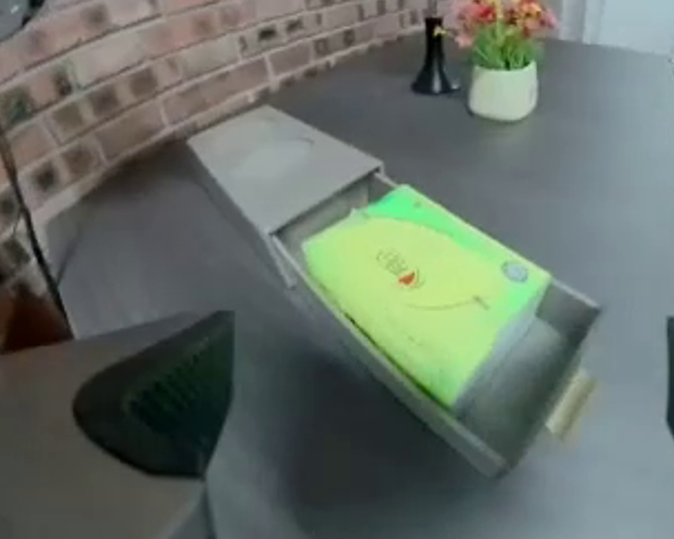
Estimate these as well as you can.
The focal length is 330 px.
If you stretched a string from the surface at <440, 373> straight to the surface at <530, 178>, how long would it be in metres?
About 0.274 m.

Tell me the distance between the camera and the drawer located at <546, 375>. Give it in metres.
About 0.194 m.

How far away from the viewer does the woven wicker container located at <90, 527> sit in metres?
No woven wicker container in view, so I can't say.

